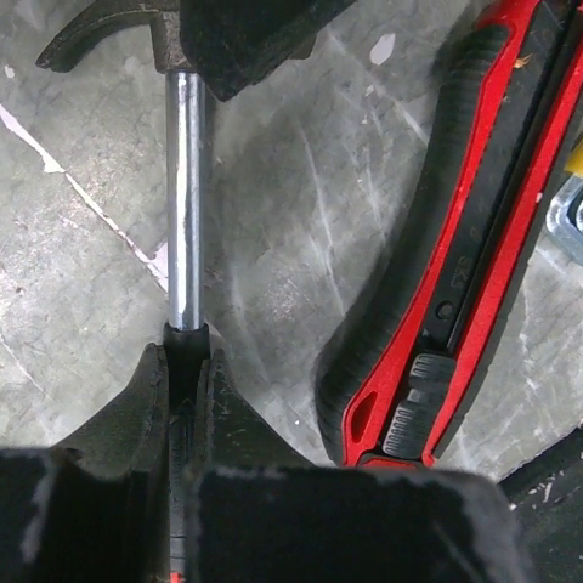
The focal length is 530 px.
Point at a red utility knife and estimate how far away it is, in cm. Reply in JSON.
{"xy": [467, 243], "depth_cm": 13.8}
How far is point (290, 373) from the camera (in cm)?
16.1
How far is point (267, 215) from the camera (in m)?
0.147
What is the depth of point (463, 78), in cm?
12.5
